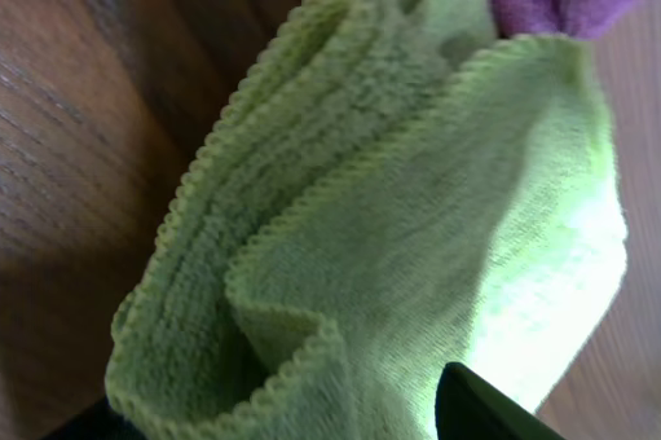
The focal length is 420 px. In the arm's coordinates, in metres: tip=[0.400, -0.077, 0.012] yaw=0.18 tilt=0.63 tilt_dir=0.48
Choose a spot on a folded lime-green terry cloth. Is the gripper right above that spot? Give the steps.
Folded lime-green terry cloth: pixel (405, 233)
Where the gripper would land: (300, 382)
Offset right in the image ≈ 0.022 m
Offset up in the image ≈ 0.034 m
Image right, in the arm's axes = (cos(yaw), sin(yaw)) = (cos(0.18), sin(0.18)) = (0.984, 0.179)
Image up, in the arm's axes = (-sin(yaw), cos(yaw)) = (-0.179, 0.984)
Move = offset right * image right + offset up * image up = 0.022 * (0.984, 0.179) + 0.034 * (-0.179, 0.984) = (0.016, 0.037) m
Goal = tip + move = (0.400, -0.077) + (0.016, 0.037) = (0.416, -0.040) m
Length of the move = sqrt(0.016^2 + 0.037^2) = 0.040 m
Lined up (within 0.02 m)? 0.040 >= 0.02, so no
